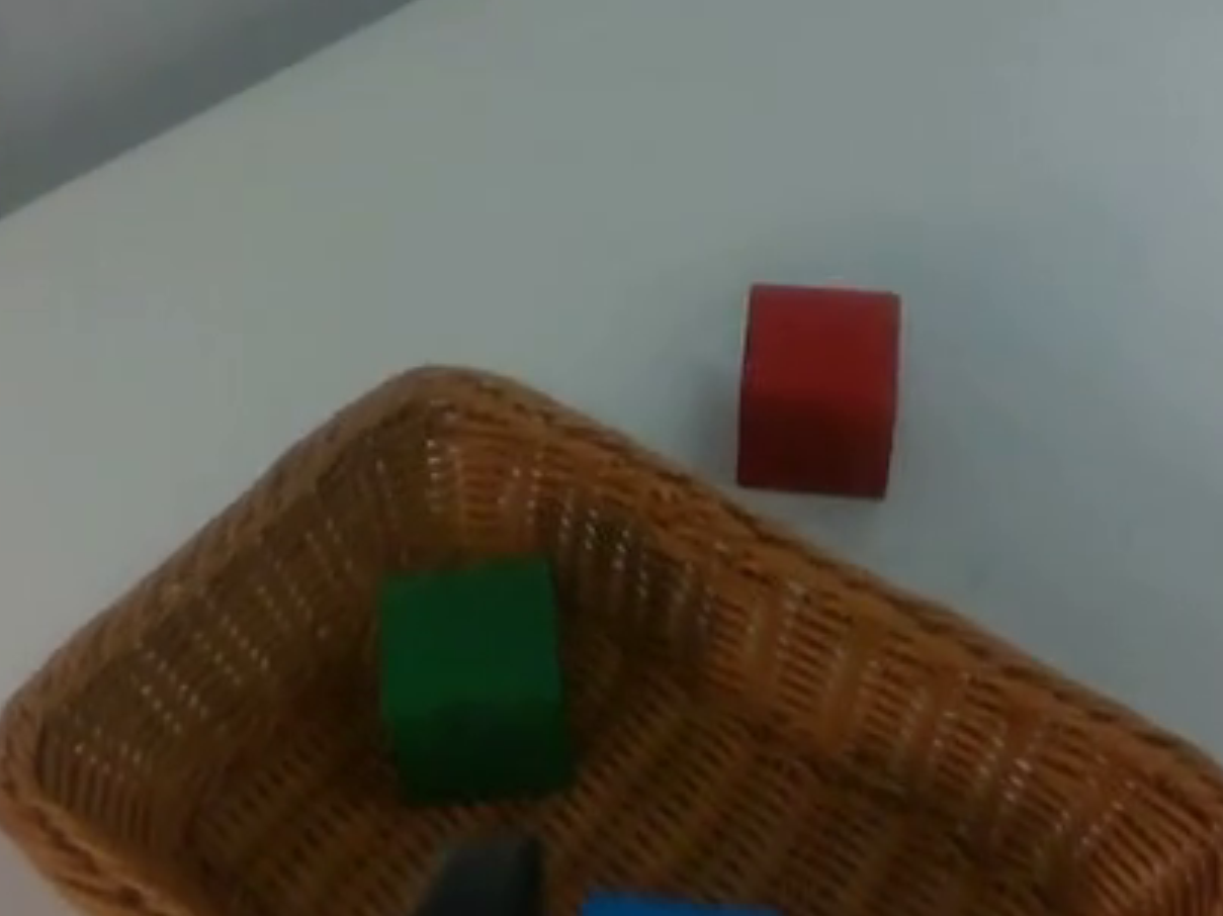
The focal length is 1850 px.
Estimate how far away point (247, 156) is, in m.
0.748
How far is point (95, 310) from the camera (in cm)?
69.1
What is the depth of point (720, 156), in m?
0.737
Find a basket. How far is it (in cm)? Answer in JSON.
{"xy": [1030, 899], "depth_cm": 50.3}
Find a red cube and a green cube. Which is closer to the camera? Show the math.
Red cube: at (820, 347), depth ≈ 59.2 cm
Green cube: at (471, 671), depth ≈ 49.8 cm
Compare the depths: 49.8 < 59.2
Closer to the camera: green cube
